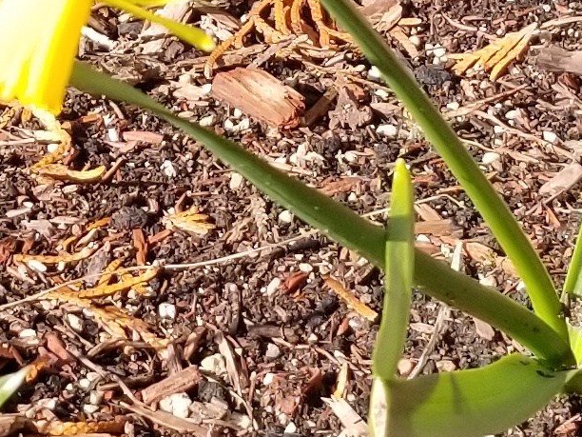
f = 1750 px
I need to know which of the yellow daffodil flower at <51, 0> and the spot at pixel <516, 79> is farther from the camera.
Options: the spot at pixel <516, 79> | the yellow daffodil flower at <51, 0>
the spot at pixel <516, 79>
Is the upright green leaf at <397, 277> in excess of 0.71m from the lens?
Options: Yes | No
No
